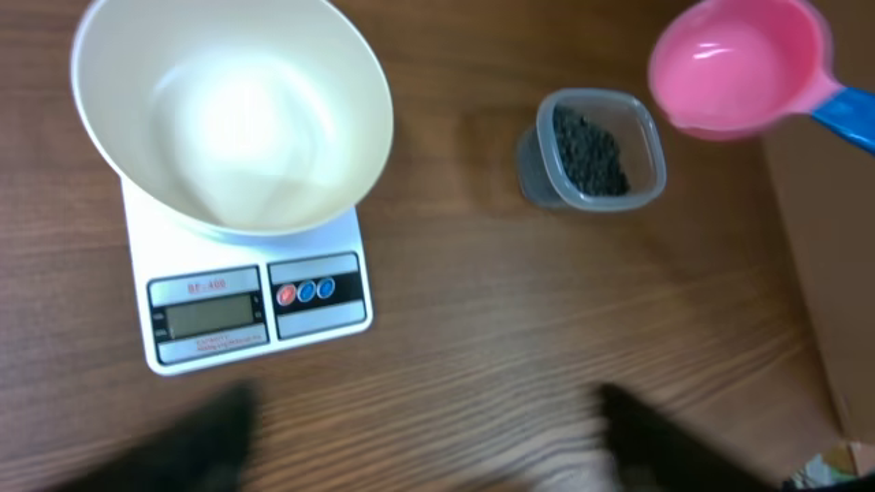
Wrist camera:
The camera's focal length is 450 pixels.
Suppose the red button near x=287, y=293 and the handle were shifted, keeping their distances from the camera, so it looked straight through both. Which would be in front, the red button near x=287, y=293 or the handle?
The handle.
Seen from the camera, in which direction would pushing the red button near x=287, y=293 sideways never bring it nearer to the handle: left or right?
Left.
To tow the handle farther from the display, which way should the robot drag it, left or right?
Right.
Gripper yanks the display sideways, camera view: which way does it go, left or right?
Right.
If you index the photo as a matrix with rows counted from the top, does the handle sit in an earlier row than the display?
Yes.
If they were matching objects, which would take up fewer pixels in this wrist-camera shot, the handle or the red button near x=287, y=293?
The red button.
